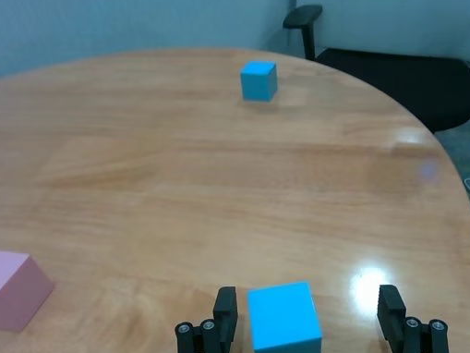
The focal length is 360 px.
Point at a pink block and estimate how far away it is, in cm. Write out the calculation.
Pixel: (23, 286)
Edge pixels: (23, 254), (23, 328)
Apparent size = 328 − 254 = 74 px
True size ≈ 4.0 cm
Depth = focal length × true size ÷ apparent size = 360 × 4.0 ÷ 74 = 19.5 cm
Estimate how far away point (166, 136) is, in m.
0.338
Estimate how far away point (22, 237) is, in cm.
24.7
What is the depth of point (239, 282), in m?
0.213
